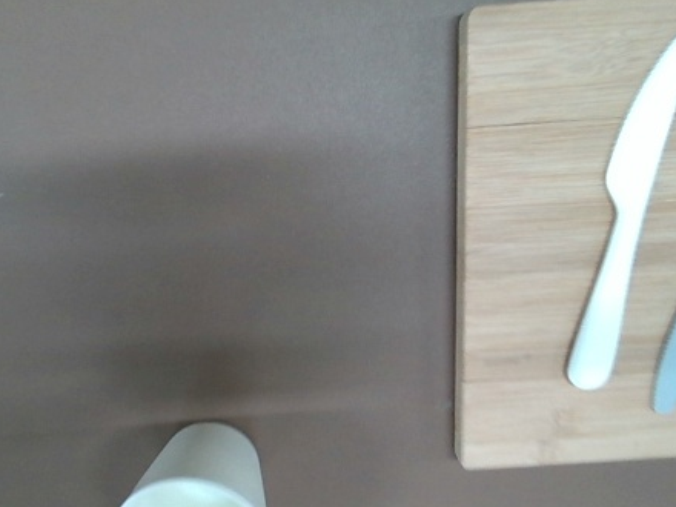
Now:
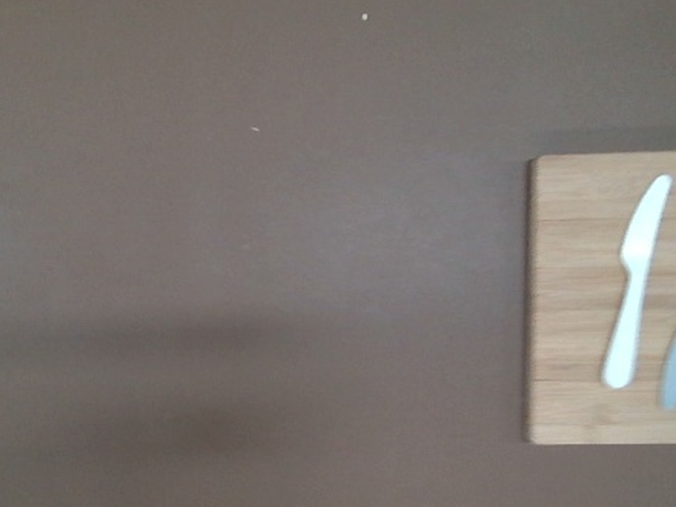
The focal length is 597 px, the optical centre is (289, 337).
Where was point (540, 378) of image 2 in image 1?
[472, 379]
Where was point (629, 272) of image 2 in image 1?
[616, 210]
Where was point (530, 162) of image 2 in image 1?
[459, 19]
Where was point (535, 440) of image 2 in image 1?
[466, 463]
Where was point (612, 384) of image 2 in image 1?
[580, 385]
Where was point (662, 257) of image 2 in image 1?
[672, 180]
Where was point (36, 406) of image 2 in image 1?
out of view
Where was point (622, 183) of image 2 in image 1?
[614, 53]
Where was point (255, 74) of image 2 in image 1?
out of view
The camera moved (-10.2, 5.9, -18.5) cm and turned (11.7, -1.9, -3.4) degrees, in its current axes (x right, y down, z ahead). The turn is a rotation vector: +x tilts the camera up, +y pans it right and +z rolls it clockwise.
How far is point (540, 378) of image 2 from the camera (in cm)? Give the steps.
Same point in image 1: (472, 379)
Lens distortion: small
With the camera's turn undone = (472, 379) rotated by (-11.7, 1.9, 3.4) degrees = (495, 518)
Disparity in y = 518 - 378 = 140 px
Pixels from centre = 518 - 337 = 181 px
Depth = (focal length * move down - pixels from centre * move ahead) / disparity = (597 * 5.9 - 181 * (-18.5)) / 140 = (3522.3 - (-3348.5)) / 140 = 6870.8 / 140 = 49.1 cm
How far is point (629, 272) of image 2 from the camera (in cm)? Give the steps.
Same point in image 1: (616, 210)
Lens distortion: small
With the camera's turn undone = (616, 210) rotated by (-11.7, 1.9, 3.4) degrees = (639, 353)
Disparity in y = 353 - 272 = 81 px
Pixels from centre = 353 - 337 = 16 px
Depth = (focal length * move down - pixels from centre * move ahead) / disparity = (597 * 5.9 - 16 * (-18.5)) / 81 = (3522.3 - (-296)) / 81 = 3818.3 / 81 = 47.1 cm
